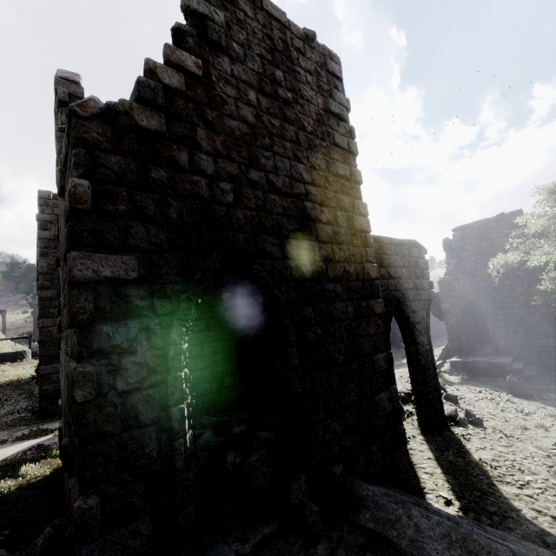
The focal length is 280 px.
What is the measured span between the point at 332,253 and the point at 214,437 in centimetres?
444

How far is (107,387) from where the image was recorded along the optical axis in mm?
3037

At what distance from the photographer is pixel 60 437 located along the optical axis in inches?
250

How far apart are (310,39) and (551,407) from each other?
16.3 meters

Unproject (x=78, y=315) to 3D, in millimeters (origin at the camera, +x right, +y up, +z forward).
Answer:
(-2126, -403, 2965)

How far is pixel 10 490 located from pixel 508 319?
25.7m

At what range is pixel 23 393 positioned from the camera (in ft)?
53.2

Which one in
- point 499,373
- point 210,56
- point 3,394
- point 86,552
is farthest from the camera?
point 499,373

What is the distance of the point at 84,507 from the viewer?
2.71 metres

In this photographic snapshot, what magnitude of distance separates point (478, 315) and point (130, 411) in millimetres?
29702

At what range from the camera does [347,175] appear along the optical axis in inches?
266

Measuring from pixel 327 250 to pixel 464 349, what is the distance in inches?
829

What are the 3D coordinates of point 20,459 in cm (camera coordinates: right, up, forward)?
(-686, -483, 741)

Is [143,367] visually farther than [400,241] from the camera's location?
No

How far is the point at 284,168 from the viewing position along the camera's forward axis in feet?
17.9

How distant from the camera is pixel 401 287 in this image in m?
9.82

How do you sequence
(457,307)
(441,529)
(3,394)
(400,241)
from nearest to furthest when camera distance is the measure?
(441,529), (400,241), (3,394), (457,307)

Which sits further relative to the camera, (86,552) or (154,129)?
(154,129)

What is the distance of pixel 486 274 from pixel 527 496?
18.0 meters

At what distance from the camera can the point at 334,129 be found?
22.5 feet

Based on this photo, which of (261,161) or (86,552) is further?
(261,161)

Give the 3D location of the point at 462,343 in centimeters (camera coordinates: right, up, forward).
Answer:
(1410, -501, 2123)

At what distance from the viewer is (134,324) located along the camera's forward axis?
3.31 meters
